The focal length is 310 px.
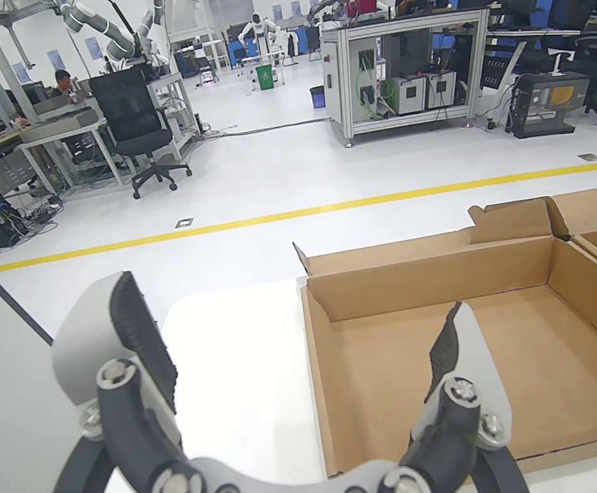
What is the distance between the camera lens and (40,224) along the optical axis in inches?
111.06

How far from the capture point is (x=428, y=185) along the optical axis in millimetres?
2169

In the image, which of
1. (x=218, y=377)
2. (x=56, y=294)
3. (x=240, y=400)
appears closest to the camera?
(x=240, y=400)

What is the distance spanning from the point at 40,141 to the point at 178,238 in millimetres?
2124

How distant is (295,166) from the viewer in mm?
2820

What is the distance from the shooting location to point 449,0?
297.7 cm

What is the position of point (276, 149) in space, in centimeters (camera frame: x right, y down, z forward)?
(-22.9, -99.8, 329.8)

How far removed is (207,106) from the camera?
5.194 meters

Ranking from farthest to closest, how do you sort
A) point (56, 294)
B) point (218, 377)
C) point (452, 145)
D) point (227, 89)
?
point (227, 89) > point (452, 145) > point (56, 294) > point (218, 377)

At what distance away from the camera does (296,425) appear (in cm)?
29.5

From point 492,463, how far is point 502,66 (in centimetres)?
357.1

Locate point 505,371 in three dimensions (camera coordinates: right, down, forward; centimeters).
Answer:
(21.3, 12.7, 29.7)

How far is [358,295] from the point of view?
1.267 feet

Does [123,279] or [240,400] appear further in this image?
[240,400]

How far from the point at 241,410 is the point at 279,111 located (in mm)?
4596

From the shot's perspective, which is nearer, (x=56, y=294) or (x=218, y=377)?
(x=218, y=377)

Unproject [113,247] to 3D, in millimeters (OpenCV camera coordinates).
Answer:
(-1359, 0, 2199)

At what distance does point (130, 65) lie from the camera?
3234 millimetres

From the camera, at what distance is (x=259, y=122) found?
164.91 inches

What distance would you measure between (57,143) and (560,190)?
4.477 metres

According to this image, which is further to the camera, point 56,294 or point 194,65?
point 194,65

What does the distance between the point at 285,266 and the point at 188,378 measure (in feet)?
4.345

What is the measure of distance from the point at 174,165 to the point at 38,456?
2972 mm
